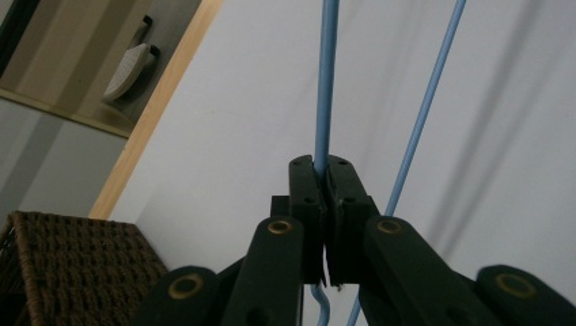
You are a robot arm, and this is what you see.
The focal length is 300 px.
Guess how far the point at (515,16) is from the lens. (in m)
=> 0.193 m
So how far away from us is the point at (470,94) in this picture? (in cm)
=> 19.6 cm
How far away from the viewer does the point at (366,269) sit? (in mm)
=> 77 mm
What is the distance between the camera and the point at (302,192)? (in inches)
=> 3.4 in
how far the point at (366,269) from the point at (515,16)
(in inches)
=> 8.4 in
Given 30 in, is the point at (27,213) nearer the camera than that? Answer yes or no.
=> yes
